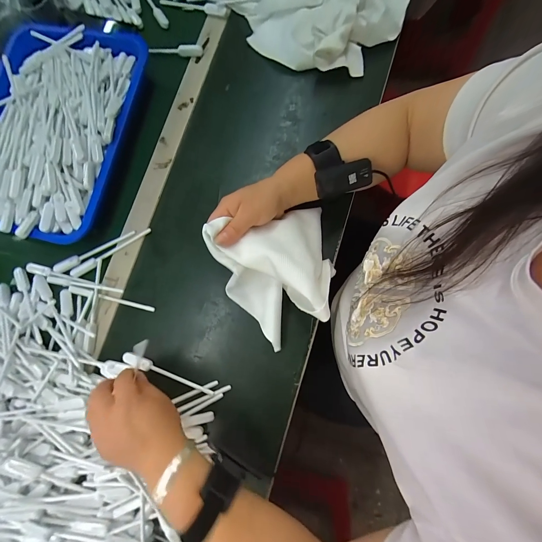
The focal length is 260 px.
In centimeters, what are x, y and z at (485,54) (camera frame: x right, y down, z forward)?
(94.8, -95.7, 115.9)

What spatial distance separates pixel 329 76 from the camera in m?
0.420

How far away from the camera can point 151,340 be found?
38.8 centimetres

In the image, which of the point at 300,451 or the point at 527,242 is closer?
the point at 527,242

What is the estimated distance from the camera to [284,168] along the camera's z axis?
340 millimetres

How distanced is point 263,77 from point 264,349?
0.448 meters

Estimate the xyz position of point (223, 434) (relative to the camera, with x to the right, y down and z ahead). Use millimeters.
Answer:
(-65, 220, 354)

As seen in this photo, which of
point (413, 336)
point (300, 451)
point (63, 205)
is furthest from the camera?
point (300, 451)

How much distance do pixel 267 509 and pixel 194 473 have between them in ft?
0.298

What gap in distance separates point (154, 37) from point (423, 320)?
0.655 m

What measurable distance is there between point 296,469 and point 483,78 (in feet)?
4.032

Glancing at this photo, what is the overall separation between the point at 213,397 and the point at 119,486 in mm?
157

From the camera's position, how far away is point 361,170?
31.6cm

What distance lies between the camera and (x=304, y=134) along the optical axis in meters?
0.419

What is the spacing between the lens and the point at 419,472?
185 millimetres

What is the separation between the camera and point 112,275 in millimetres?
407

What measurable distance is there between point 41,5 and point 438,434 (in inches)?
34.41

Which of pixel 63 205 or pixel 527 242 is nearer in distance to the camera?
pixel 527 242

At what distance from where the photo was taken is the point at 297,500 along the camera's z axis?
0.979 m

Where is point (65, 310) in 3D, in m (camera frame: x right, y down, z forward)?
(-0.311, 0.060, 0.397)

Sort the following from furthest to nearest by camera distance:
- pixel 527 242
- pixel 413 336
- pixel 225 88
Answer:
pixel 225 88
pixel 413 336
pixel 527 242

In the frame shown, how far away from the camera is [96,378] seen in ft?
1.228

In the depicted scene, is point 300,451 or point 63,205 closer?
point 63,205
